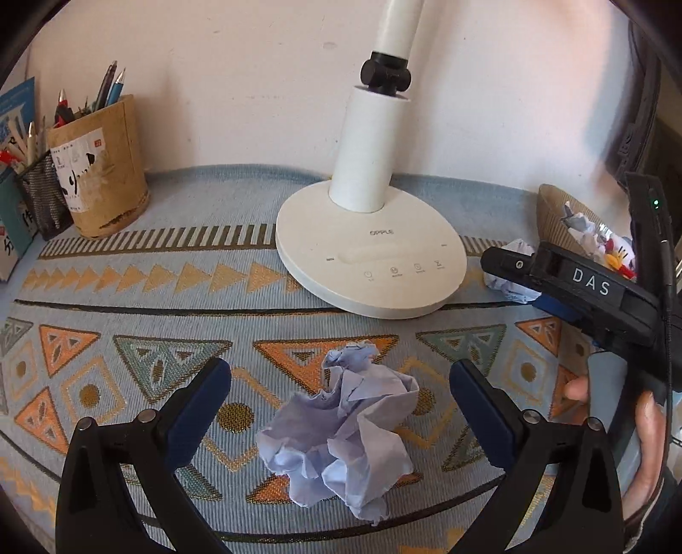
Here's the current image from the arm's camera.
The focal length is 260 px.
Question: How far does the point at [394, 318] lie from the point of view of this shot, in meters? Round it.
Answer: 0.16 m

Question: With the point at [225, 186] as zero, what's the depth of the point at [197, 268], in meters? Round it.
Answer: -0.07 m

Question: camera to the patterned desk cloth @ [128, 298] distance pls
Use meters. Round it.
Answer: 0.14 m

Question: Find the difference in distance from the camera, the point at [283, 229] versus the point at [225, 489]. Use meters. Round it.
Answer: 0.10 m

